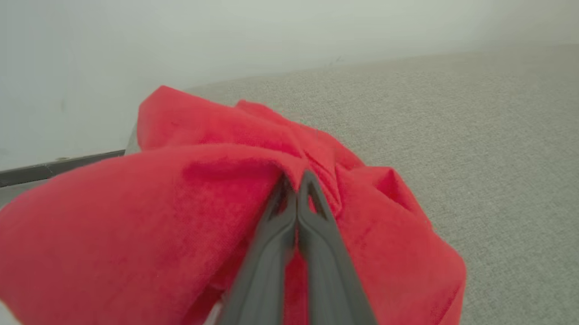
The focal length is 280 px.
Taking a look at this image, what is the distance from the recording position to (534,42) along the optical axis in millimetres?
711

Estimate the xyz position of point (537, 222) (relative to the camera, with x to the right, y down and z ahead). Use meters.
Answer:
(0.190, 0.045, 0.210)

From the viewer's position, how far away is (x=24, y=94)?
50.3 cm

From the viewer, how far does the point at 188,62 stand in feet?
1.826

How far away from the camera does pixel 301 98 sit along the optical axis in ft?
1.008

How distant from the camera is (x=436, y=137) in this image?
0.271 meters

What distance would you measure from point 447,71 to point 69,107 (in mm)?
658

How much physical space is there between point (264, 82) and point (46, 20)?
395 millimetres

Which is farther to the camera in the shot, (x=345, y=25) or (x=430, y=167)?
(x=345, y=25)

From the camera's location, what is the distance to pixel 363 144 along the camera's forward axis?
257 mm

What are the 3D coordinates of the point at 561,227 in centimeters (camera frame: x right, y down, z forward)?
(20.9, 4.9, 20.7)

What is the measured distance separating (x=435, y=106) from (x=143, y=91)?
20.63 inches

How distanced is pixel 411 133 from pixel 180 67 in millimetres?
461

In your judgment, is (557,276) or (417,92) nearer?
(557,276)

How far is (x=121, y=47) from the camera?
0.503m

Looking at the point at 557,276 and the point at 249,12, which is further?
the point at 249,12

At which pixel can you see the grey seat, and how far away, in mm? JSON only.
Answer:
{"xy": [542, 153], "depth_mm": 266}

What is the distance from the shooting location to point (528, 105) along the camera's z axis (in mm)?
325
